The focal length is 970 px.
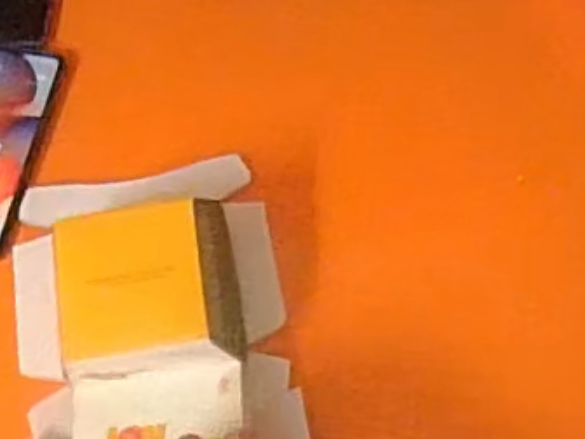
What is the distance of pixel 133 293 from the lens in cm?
60.0

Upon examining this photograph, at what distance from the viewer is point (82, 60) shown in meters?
0.739

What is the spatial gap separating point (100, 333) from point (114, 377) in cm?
2.8

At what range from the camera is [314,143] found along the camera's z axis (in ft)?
2.887

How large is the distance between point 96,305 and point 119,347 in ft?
0.094

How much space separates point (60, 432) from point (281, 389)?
141 mm

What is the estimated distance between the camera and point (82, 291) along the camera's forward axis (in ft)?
1.970

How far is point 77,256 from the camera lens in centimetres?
59.8

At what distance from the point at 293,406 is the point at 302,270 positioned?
285 mm

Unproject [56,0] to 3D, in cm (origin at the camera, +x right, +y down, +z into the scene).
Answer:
(-18.9, -17.5, 76.5)

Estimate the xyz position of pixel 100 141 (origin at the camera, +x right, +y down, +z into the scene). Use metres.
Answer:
(-0.146, -0.059, 0.736)

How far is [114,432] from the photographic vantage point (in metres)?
0.601

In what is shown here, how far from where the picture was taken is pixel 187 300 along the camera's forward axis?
0.596 meters

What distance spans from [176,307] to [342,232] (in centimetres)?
36.1

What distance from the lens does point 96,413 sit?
1.984 ft

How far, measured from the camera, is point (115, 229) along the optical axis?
59.7 cm

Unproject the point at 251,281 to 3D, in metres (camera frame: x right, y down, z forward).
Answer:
(-0.028, 0.041, 0.668)
